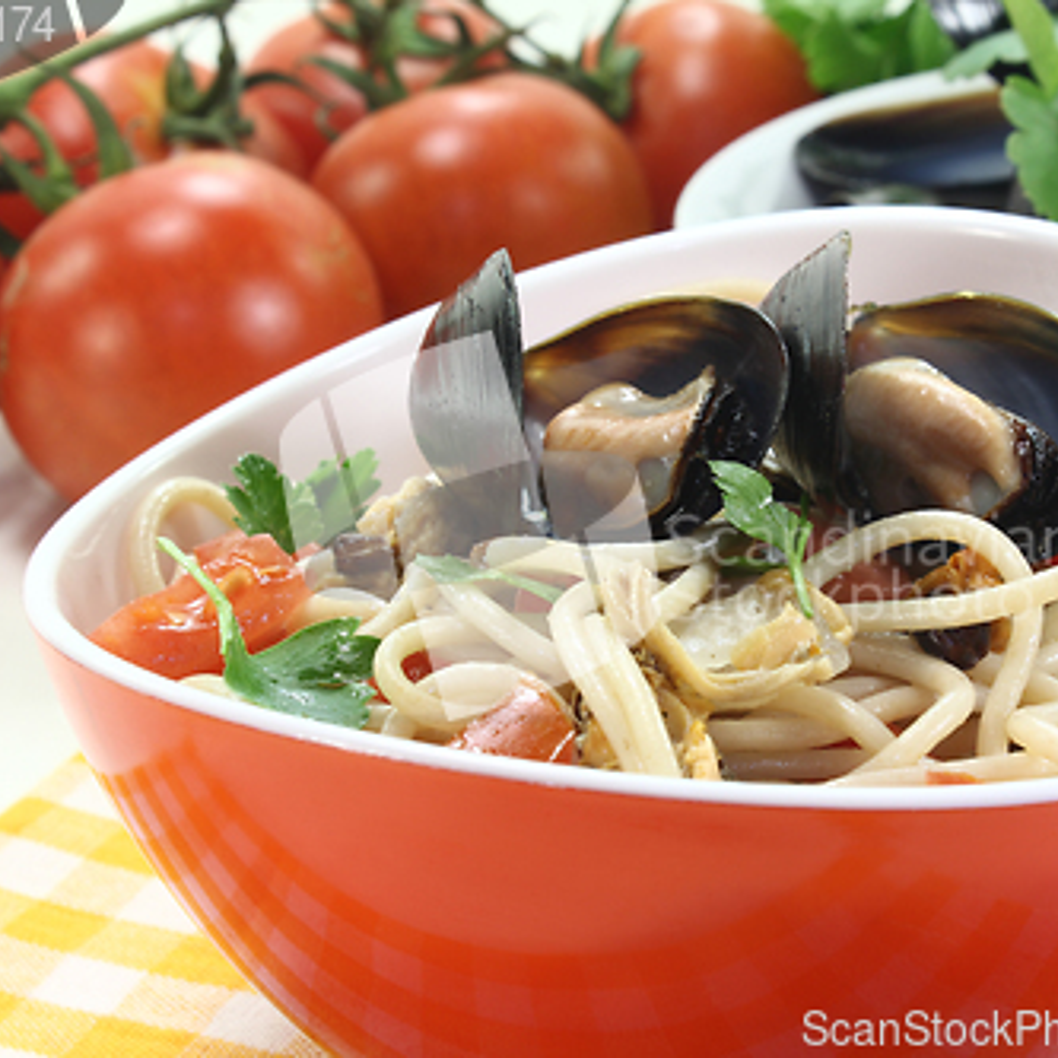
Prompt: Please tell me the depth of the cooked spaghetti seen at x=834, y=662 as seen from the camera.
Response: 11.4 in

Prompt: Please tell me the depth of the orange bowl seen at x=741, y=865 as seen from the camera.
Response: 9.3 in

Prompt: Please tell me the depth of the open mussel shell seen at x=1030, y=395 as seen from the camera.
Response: 12.2 in

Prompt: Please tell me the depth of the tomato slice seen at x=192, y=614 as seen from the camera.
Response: 11.6 in

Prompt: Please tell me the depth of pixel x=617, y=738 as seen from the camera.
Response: 10.8 in

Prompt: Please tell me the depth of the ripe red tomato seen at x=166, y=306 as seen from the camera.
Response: 18.3 in

